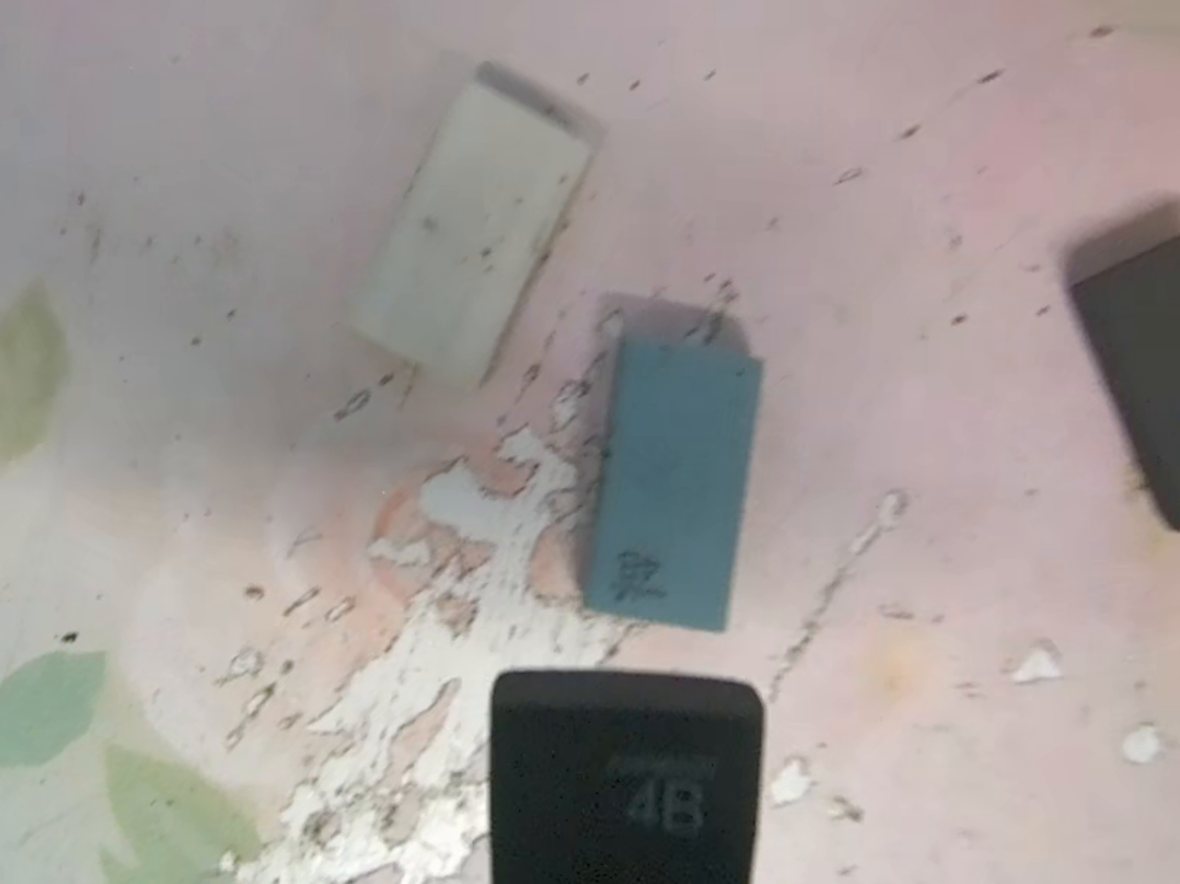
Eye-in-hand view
Would you say the blue eraser at (686,392) is wider than 2 inches? -> no
How much jaw opening does the white eraser at (502,168) require? -> 1.0 inches
The white eraser at (502,168), length end to end? -> 1.7 inches
Can you estimate how far the white eraser at (502,168) is from the dark eraser at (1169,325)? -> 4.6 inches
